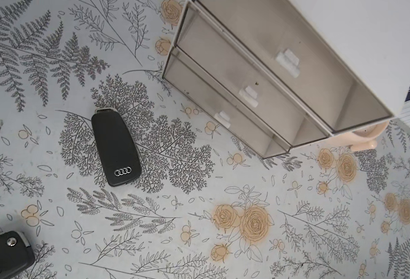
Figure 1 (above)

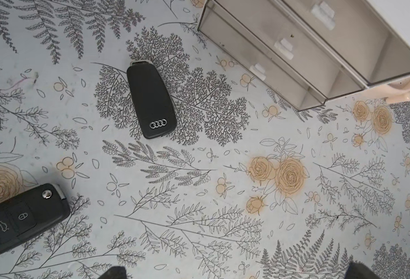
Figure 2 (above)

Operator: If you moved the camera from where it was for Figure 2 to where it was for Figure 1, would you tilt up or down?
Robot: up
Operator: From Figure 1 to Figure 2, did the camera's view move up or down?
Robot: down
